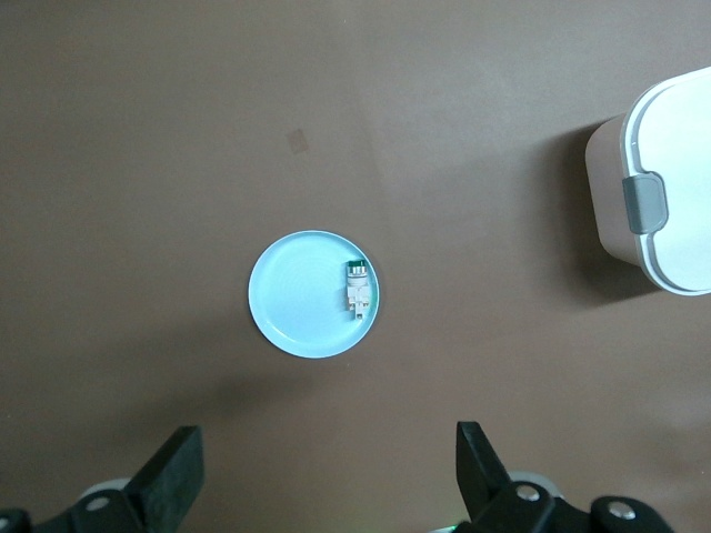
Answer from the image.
distance camera to the point at 531,52	22.7 inches
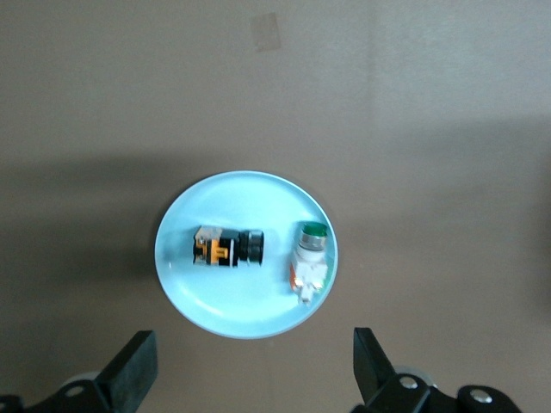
distance camera to the point at 439,40	11.9 inches
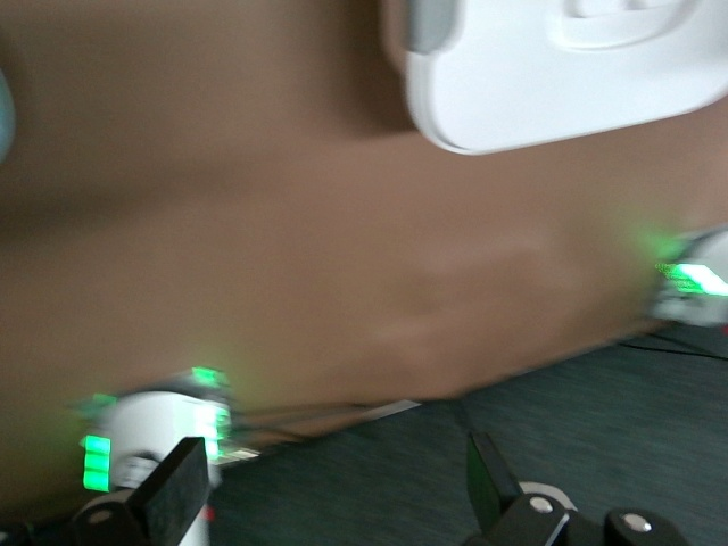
distance camera to the point at 143,122	16.2 inches
